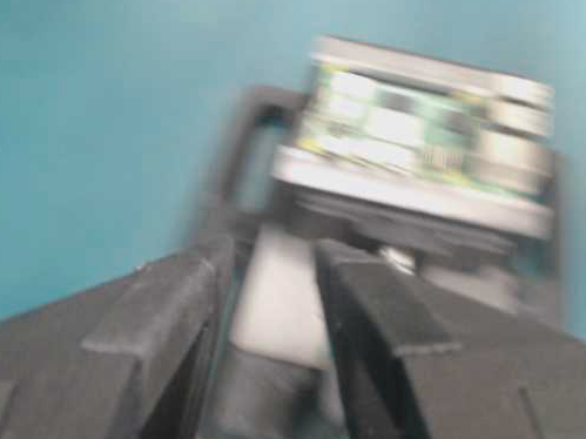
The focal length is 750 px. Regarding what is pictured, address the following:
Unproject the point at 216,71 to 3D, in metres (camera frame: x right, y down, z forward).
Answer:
(-0.041, -0.079, 0.397)

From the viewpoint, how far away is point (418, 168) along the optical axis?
30.2cm

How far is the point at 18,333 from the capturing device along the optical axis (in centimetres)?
8.6

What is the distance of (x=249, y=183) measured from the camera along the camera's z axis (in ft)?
1.168

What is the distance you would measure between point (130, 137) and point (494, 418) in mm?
297

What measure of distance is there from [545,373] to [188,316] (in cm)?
4.8

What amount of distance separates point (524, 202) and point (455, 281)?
41 millimetres

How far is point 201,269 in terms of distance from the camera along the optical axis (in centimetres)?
12.4

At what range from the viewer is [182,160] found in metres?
0.358

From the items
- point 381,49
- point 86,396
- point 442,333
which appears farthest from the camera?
point 381,49

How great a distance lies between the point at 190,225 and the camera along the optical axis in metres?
0.332

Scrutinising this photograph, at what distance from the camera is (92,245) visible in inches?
12.75

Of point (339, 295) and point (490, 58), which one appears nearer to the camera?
point (339, 295)

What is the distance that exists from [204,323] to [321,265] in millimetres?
39

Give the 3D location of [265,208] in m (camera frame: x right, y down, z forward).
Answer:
(-0.012, -0.005, 0.318)

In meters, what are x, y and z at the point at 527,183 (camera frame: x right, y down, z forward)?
(0.093, -0.014, 0.300)

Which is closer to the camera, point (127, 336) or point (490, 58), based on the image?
point (127, 336)

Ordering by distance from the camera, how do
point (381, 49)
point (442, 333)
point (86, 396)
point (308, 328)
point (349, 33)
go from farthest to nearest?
1. point (349, 33)
2. point (381, 49)
3. point (308, 328)
4. point (442, 333)
5. point (86, 396)

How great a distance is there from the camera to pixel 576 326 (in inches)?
13.15

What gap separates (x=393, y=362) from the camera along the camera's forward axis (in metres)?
0.114

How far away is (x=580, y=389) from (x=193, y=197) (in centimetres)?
26.7

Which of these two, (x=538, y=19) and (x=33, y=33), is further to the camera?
(x=538, y=19)
